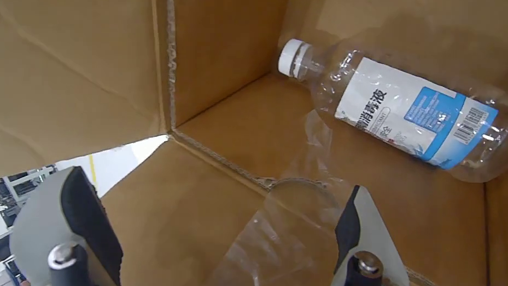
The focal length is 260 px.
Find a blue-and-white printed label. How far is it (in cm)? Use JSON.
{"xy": [427, 119], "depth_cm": 17.8}
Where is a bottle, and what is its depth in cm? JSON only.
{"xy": [476, 131], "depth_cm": 16.4}
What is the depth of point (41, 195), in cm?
9.1
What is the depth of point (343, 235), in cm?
10.4
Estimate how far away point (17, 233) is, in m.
0.086
